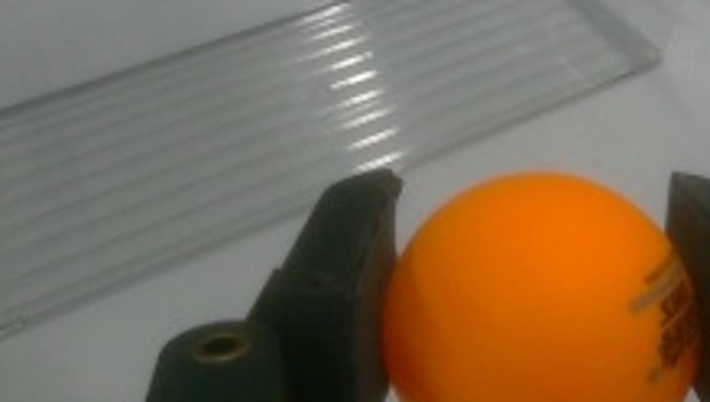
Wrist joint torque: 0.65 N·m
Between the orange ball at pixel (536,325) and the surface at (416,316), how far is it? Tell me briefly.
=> Approximately 1.6 cm.
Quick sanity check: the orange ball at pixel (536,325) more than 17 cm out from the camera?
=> no
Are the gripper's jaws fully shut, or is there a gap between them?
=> Open, with a gap between them
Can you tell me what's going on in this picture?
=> An orange ball sits between two dark gripper jaws, with a clear ridged plastic panel lying on a pale surface behind them.
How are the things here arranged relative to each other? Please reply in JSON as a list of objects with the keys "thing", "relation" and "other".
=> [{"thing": "orange ball", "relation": "between", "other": "dark gripper jaws"}, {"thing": "clear ridged panel", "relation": "on", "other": "pale surface"}]
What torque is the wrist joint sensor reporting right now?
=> 0.65 N·m
